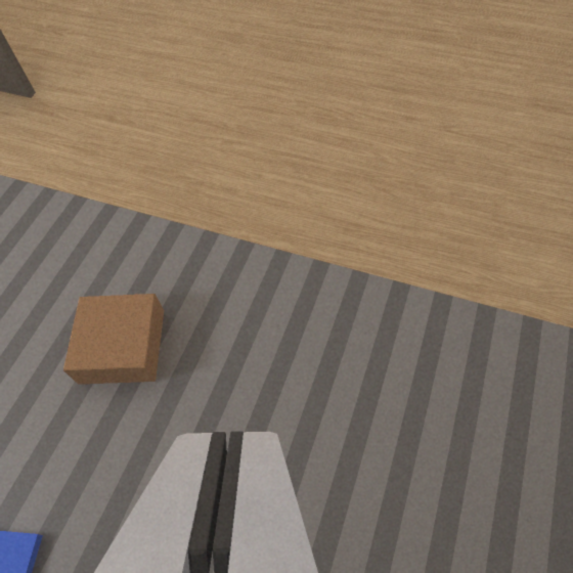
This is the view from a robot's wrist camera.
Please say if the box seen at [115, 339] is on the left or right of the tool.
Answer:
Pretty sure it's left.
Is the fingertip distance to the spot at pixel [349, 419] shorter than 50 cm? Write 1 for yes and 0 for no.
Answer:
1
How far left or right should I steer the arm to line up with the spot at pixel [117, 273]?
Answer:
Looks like 14.9 cm left.
The spot at pixel [258, 346] within 24 cm of the fingers' ends? Write 1 for yes and 0 for no.
Answer:
0
